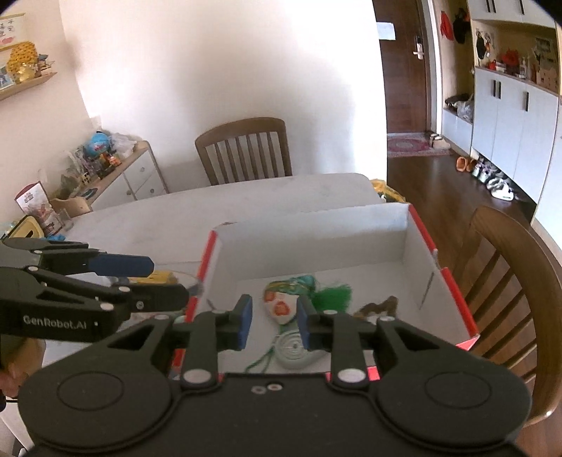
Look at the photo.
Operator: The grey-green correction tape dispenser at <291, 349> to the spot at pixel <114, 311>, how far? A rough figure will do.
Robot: My estimate is 24 centimeters.
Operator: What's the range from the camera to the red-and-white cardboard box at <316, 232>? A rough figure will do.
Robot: I'd estimate 36 centimeters.
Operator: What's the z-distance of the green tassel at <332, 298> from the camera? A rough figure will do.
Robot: About 36 centimeters from the camera.
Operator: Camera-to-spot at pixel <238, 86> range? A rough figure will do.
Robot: About 110 centimeters from the camera.
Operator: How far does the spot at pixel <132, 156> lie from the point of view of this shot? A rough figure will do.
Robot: The spot at pixel <132, 156> sits about 120 centimeters away.
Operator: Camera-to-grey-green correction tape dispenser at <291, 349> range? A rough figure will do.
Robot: I'd say 30 centimeters.
